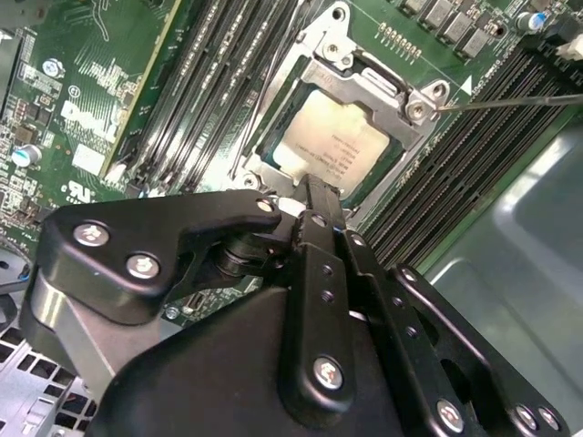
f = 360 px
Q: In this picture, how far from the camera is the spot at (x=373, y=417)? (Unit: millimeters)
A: 67 millimetres
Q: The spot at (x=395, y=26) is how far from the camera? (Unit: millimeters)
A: 152 millimetres
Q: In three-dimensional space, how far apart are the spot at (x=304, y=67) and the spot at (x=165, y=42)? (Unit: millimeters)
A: 58 millimetres
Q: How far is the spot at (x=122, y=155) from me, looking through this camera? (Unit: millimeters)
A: 155 millimetres
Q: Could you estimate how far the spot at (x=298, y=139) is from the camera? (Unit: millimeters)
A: 165 millimetres
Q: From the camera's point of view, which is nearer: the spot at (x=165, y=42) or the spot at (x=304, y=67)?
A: the spot at (x=165, y=42)
